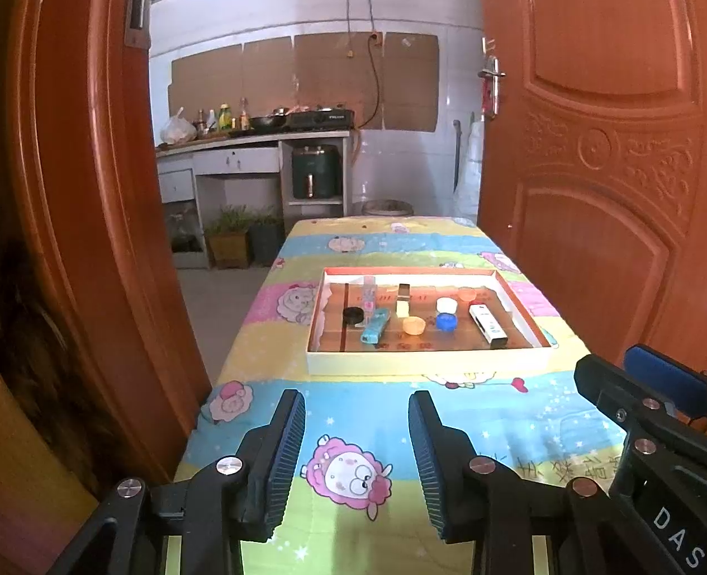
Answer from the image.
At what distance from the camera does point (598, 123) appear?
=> 528 mm
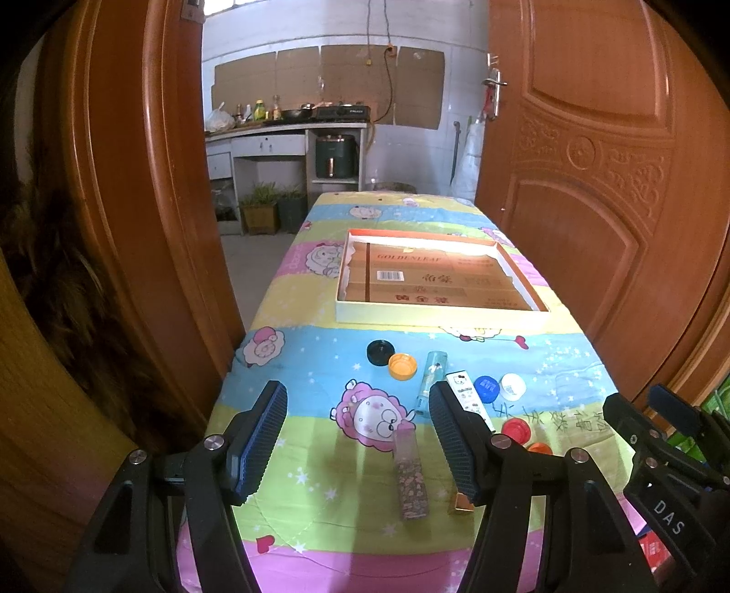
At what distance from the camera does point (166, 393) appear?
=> 213 mm
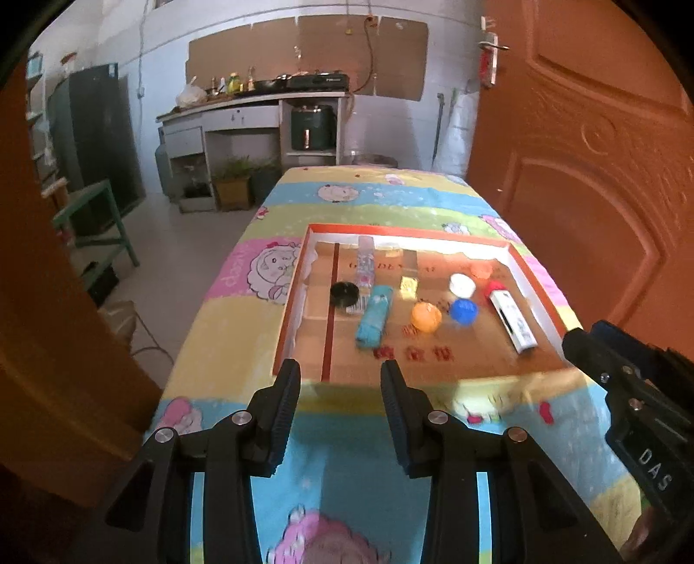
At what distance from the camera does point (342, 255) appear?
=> 345 mm
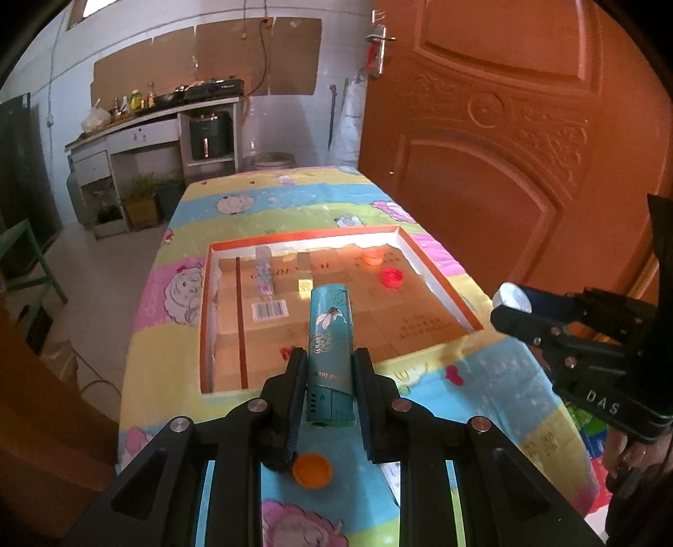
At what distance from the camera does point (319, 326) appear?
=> 132 mm
